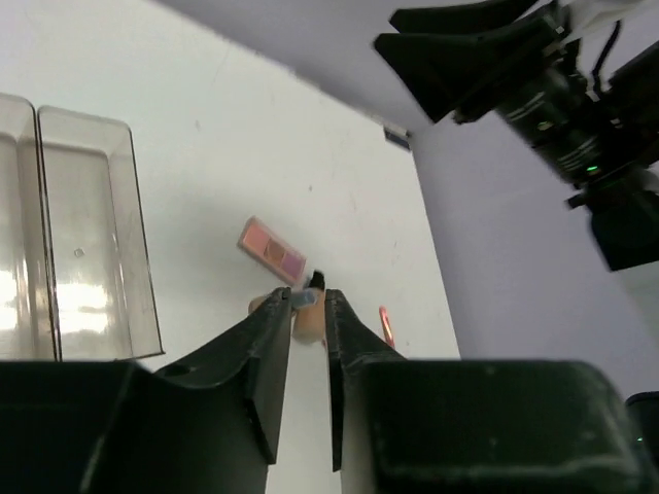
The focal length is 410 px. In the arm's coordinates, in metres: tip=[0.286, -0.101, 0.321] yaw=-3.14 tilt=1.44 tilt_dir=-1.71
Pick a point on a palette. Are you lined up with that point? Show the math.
Palette: pixel (259, 242)
Spot straight below the gripper: (55, 388)
Error right in the image ~ 0.185 m
Error up in the image ~ 0.211 m
Image right, in the arm's axes = (cos(yaw), sin(yaw)) = (cos(-3.14), sin(-3.14)) = (-1.000, -0.002)
Image up, in the arm's axes = (-sin(yaw), cos(yaw)) = (0.002, -1.000)
Move = error right * image right + error up * image up = 0.185 * (-1.000, -0.002) + 0.211 * (0.002, -1.000) = (-0.185, -0.211) m
Target = tip + move = (0.286, -0.101) + (-0.185, -0.211) = (0.101, -0.312) m
Distance to move = sqrt((-0.185)**2 + (-0.211)**2) = 0.281 m
Lined up (within 0.02 m)? 0.281 >= 0.02, so no
